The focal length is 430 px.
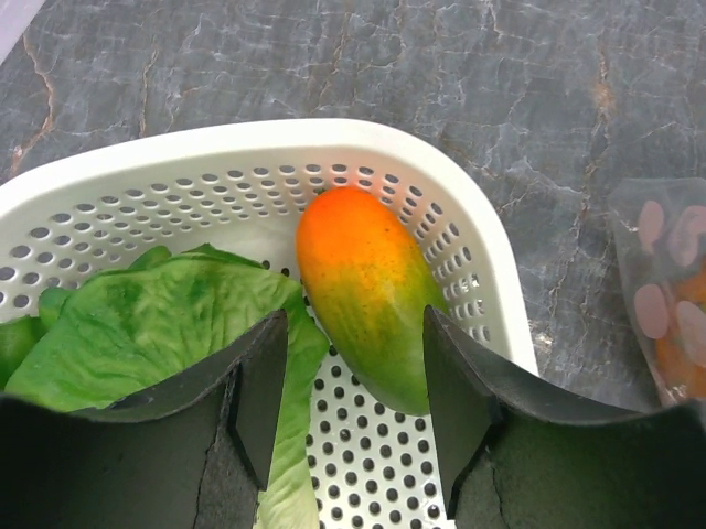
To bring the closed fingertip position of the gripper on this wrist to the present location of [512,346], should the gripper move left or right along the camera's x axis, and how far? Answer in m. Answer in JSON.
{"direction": "right", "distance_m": 0.060}

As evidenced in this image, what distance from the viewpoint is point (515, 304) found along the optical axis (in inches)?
6.45

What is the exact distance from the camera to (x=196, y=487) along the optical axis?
6.8 cm

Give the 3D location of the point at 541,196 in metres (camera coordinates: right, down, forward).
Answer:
(0.107, -0.041, 0.255)

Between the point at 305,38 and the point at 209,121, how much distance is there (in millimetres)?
79

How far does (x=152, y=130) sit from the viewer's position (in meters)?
0.267

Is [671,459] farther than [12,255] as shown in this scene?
No

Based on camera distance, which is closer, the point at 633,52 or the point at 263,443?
the point at 263,443

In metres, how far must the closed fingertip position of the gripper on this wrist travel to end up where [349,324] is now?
0.042

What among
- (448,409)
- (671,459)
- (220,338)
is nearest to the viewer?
(671,459)

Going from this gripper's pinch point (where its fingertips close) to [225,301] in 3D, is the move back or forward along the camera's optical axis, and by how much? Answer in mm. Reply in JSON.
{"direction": "forward", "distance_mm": 25}

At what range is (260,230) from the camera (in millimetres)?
252

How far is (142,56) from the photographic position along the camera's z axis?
271mm

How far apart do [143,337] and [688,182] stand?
298 mm

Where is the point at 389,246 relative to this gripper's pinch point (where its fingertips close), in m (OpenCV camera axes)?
(0.015, -0.027, 0.037)

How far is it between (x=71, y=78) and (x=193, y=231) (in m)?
0.137

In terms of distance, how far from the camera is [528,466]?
0.058 m

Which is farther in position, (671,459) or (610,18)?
(610,18)

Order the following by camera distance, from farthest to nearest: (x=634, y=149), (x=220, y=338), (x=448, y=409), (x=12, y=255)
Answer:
1. (x=634, y=149)
2. (x=12, y=255)
3. (x=220, y=338)
4. (x=448, y=409)

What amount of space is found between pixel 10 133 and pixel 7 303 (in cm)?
14.0

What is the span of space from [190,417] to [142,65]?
277 millimetres

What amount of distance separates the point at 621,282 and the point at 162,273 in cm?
24.3

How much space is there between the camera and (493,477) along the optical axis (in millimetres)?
72

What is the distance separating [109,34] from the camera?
27.3cm

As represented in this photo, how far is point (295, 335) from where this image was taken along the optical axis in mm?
189

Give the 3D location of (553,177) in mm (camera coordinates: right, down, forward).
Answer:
(115, -52, 255)

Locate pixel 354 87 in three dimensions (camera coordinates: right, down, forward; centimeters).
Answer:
(-0.3, -10.9, 26.4)
